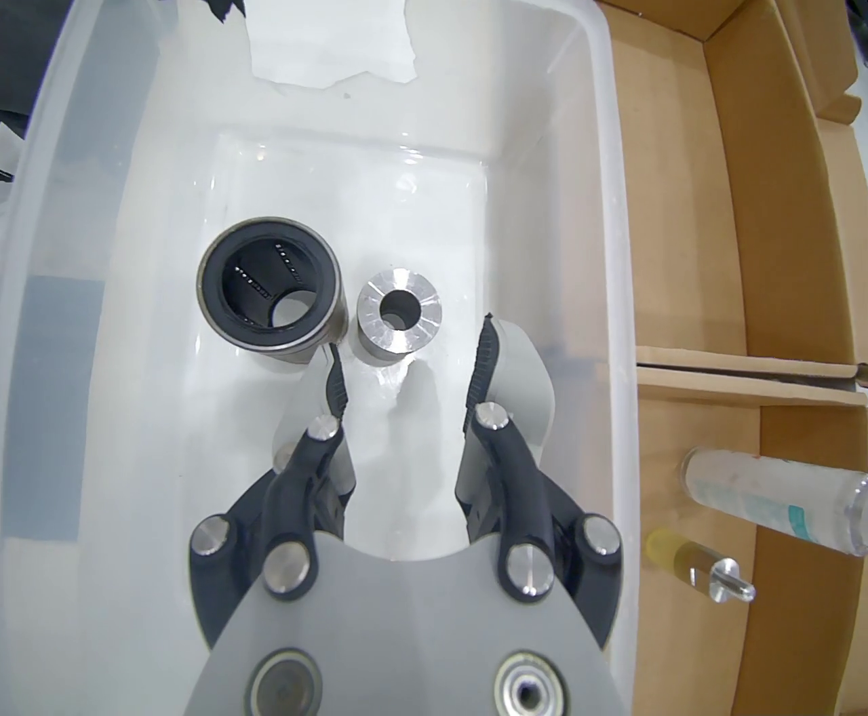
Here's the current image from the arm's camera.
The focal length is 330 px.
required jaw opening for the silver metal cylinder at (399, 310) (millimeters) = 37
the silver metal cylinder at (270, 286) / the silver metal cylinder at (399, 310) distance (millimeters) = 65
